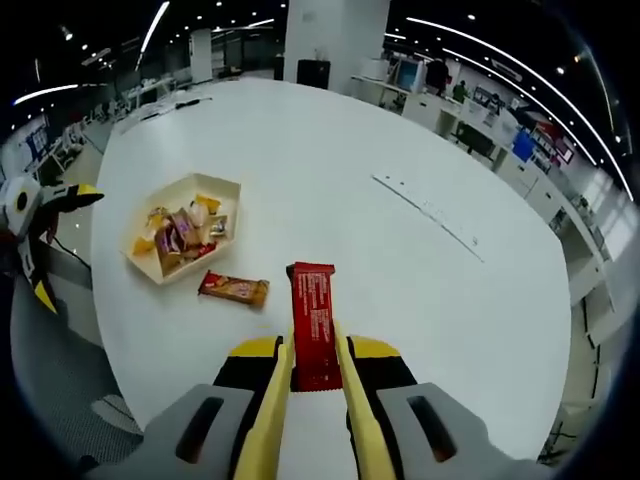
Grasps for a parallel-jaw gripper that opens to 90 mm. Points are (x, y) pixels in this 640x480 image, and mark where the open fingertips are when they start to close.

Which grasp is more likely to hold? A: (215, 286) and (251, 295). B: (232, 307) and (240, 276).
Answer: B

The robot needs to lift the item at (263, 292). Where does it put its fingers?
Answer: [[228, 309], [237, 274]]

